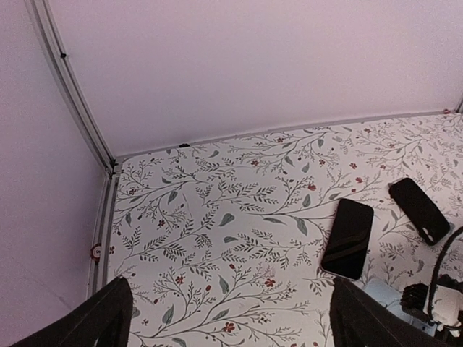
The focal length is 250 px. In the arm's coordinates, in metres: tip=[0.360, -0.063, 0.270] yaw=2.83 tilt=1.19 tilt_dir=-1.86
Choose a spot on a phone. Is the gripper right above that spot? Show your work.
Phone: at (344, 256)
Spot straight below the gripper: (242, 337)
Offset right in the image ≈ 0.166 m
Offset up in the image ≈ 0.110 m
Image right, in the arm's axes = (cos(yaw), sin(yaw)) = (cos(2.83), sin(2.83)) = (-0.952, 0.307)
Image up, in the arm's axes = (-sin(yaw), cos(yaw)) = (-0.307, -0.952)
Move = offset right × image right + offset up × image up = 0.166 × (-0.952, 0.307) + 0.110 × (-0.307, -0.952) = (-0.192, -0.054) m
Target = tip + move = (0.360, -0.063) + (-0.192, -0.054) = (0.168, -0.117) m
Distance to move = √((-0.192)² + (-0.054)²) = 0.199 m
Lined up (within 0.02 m)? 0.199 ≥ 0.02, so no
